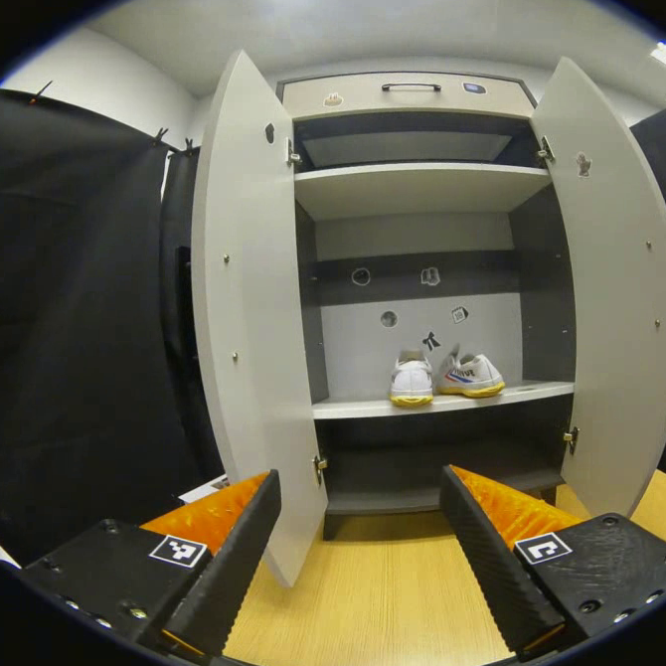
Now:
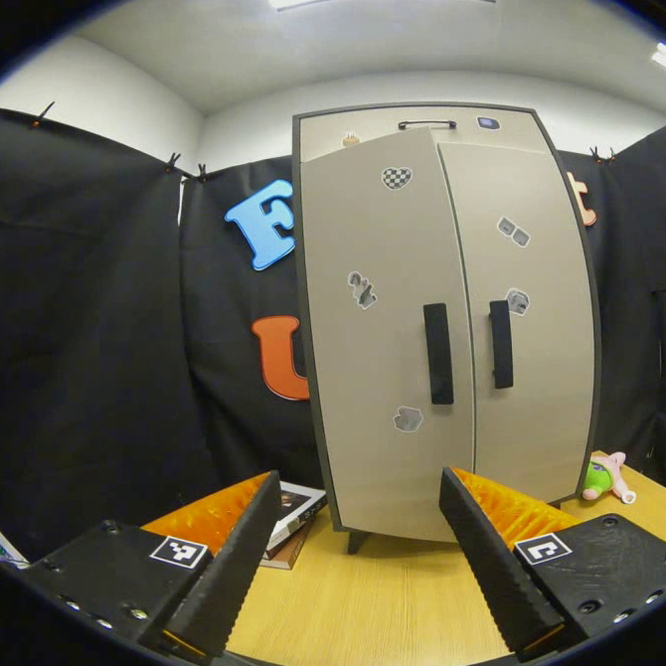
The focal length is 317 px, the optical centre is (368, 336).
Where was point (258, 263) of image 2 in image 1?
hidden
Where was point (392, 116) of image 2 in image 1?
[375, 78]
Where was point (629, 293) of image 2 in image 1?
hidden
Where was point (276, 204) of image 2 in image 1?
hidden
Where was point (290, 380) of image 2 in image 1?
hidden
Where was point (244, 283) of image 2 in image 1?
hidden
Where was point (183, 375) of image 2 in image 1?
[159, 348]
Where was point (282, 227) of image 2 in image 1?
hidden
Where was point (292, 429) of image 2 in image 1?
hidden
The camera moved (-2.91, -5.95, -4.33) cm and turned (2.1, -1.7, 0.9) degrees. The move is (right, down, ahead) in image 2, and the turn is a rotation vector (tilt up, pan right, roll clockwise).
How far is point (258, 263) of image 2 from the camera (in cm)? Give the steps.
In image 1: hidden, so can't triangulate
Depth: about 100.6 cm
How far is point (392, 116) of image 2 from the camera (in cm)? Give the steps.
In image 1: (375, 78)
Lens distortion: too large to triangulate
Depth: about 47.3 cm
